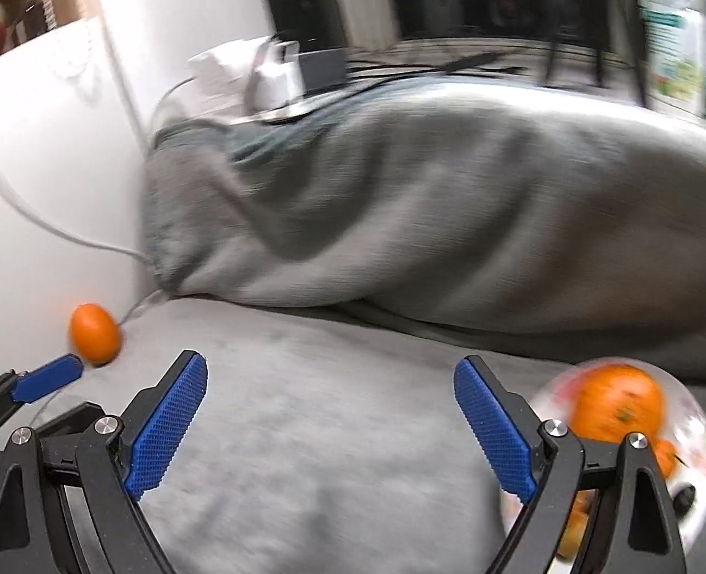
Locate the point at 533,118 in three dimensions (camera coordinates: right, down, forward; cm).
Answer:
(10.2, -9.0, 14.9)

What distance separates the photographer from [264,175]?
0.757 feet

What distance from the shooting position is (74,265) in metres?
0.312

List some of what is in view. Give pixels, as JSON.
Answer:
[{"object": "white cable", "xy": [53, 226]}, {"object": "plate", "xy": [695, 411]}]

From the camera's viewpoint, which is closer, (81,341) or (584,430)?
(584,430)

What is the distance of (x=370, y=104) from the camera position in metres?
0.198

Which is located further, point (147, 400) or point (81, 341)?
point (81, 341)

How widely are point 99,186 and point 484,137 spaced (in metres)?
0.423

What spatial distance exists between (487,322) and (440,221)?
0.309ft

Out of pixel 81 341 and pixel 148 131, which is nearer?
pixel 81 341

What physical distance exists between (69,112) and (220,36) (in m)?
0.271

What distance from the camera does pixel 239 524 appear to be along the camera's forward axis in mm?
188

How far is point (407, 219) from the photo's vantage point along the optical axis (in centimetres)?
22.2

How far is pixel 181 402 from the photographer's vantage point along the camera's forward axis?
8.9cm

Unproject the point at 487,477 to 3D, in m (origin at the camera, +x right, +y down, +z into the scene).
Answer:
(0.094, 0.131, 0.190)

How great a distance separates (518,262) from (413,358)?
123 millimetres

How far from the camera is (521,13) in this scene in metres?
0.577

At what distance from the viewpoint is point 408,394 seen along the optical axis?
0.253 m
